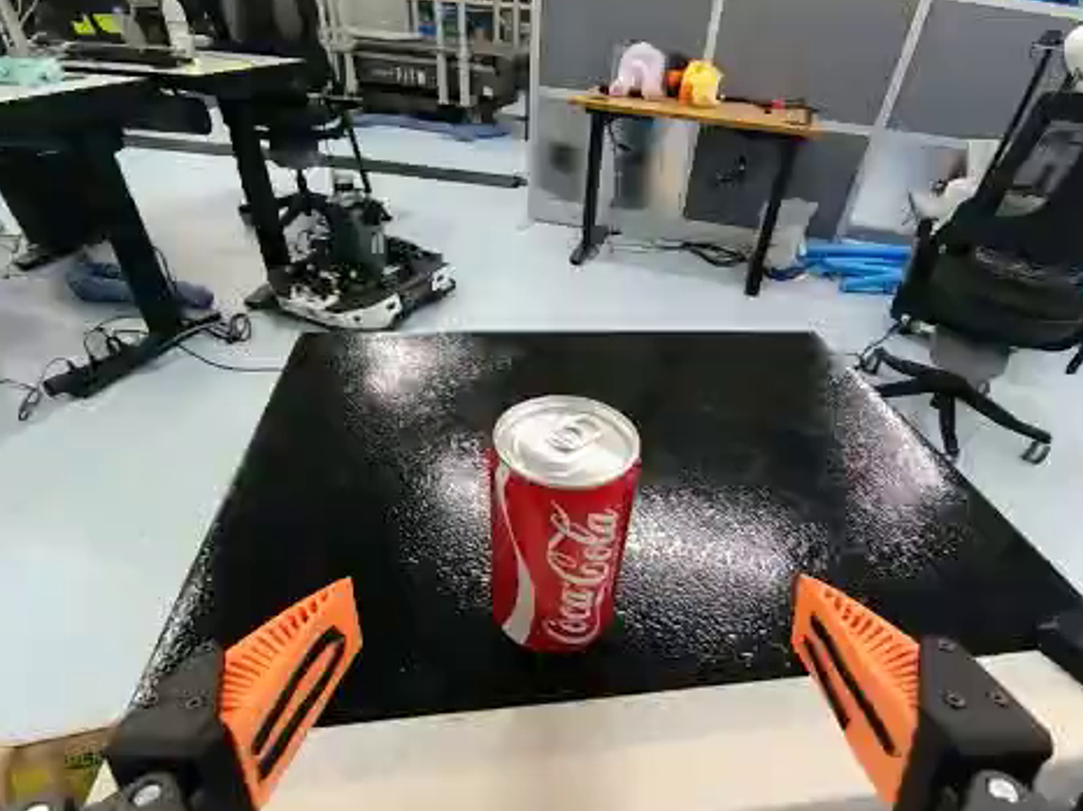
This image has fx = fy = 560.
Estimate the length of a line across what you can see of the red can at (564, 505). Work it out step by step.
Physical span ≈ 11.2 cm
Opposite edges: (564, 396), (564, 649)
Apparent span = 649 - 396 = 253 px
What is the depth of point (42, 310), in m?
2.08
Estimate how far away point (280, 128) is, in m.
2.41
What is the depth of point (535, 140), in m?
2.97
